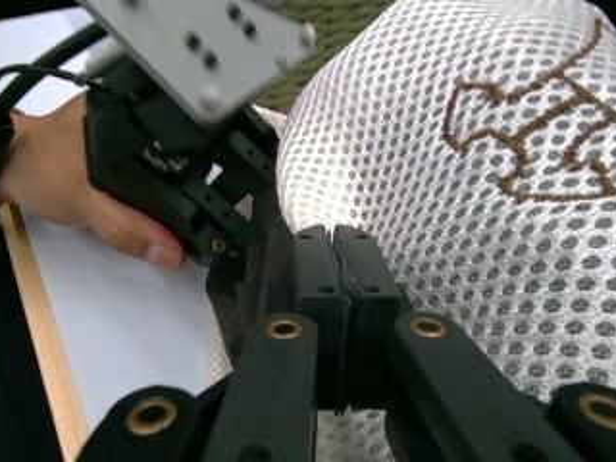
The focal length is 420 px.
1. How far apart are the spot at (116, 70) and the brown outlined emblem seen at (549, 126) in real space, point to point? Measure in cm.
Around 13.9 cm, point to point.
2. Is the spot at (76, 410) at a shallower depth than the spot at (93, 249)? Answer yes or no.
Yes
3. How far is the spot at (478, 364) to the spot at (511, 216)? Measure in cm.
My estimate is 4.7 cm.
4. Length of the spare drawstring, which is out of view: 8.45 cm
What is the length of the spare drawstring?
8.45 cm
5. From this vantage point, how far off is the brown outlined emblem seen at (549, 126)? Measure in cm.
It's about 9.8 cm away.
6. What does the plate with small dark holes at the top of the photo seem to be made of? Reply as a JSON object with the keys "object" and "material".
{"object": "plate with small dark holes", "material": "metal"}
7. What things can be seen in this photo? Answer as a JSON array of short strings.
["white mesh bag with a brown design", "black gripper jaws", "second black gripper device", "human hand", "grey metal plate", "black cable", "white surface", "strip of light wood", "green textured fabric"]
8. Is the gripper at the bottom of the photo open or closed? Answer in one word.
Closed
